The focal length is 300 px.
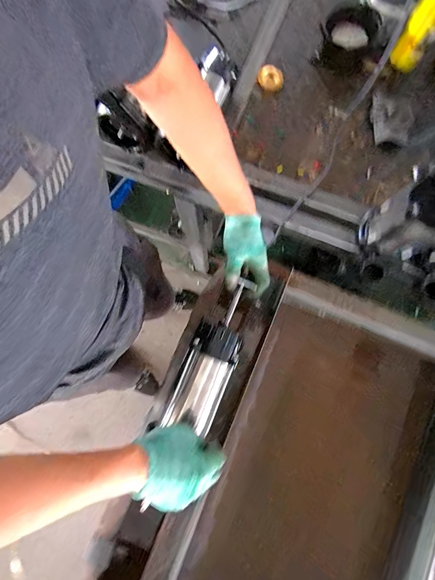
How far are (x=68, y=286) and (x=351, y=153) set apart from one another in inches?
26.21

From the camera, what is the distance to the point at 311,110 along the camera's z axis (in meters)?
0.698

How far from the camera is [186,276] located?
55.47 inches

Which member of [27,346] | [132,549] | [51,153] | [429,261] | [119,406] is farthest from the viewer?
[119,406]

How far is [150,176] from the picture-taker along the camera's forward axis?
2.201 ft

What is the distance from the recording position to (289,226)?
0.652 m

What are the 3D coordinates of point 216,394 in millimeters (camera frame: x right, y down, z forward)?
(-2, 175, 502)

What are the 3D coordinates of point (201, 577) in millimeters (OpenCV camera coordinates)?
(-36, 658, 685)

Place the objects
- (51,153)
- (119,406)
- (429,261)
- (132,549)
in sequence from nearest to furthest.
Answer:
(51,153)
(429,261)
(132,549)
(119,406)

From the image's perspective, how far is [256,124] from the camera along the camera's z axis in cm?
70.2

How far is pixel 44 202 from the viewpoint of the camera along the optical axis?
25.6 centimetres

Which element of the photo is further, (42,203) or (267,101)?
(267,101)

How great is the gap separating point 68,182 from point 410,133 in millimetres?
739

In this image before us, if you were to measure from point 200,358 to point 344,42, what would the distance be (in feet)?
2.364

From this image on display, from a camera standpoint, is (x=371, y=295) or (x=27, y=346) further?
(x=371, y=295)

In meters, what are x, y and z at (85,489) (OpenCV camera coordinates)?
(-0.145, 0.220, 0.330)

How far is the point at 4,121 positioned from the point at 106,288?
22.2 centimetres

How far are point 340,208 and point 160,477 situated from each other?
604mm

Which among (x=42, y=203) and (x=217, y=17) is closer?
(x=42, y=203)

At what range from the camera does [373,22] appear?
0.652m

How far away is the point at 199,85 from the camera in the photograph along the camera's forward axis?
0.392m

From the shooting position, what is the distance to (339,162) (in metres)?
0.675

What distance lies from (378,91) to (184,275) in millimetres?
970
